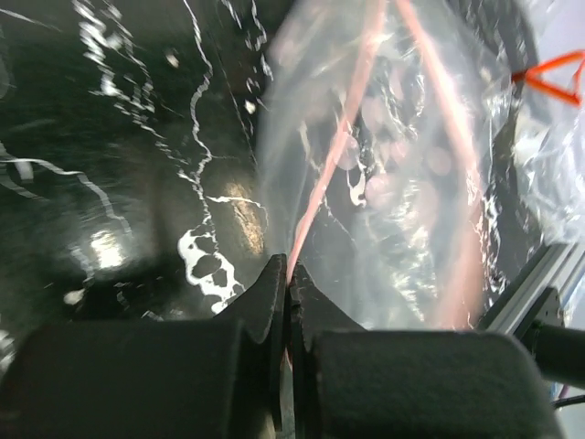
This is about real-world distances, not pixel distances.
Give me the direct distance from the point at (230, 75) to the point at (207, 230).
3.6 in
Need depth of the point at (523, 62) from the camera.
18.4 in
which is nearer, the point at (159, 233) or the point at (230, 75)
the point at (159, 233)
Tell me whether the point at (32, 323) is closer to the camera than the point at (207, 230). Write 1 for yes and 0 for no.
1
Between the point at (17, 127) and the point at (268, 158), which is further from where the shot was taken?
the point at (268, 158)
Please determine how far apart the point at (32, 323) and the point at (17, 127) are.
3.2 in
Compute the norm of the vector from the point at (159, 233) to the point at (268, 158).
3.1 in
